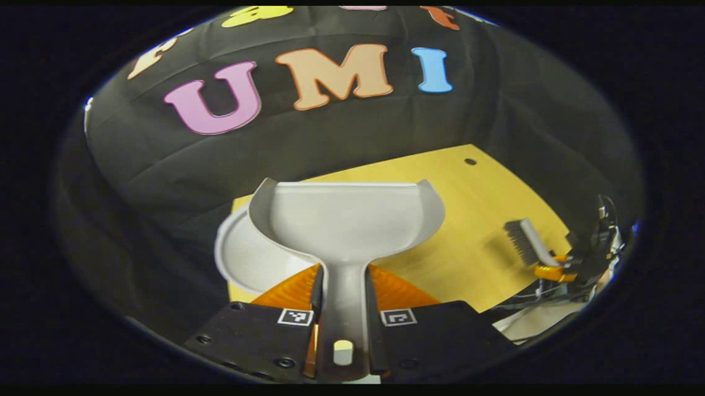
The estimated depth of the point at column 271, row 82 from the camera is 15.7 inches.
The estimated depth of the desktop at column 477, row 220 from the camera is 17.2 inches.
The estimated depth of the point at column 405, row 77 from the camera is 18.9 inches.
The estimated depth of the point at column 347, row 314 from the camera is 3.8 inches.
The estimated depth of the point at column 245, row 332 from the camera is 1.9 inches.
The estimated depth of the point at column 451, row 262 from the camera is 14.3 inches.
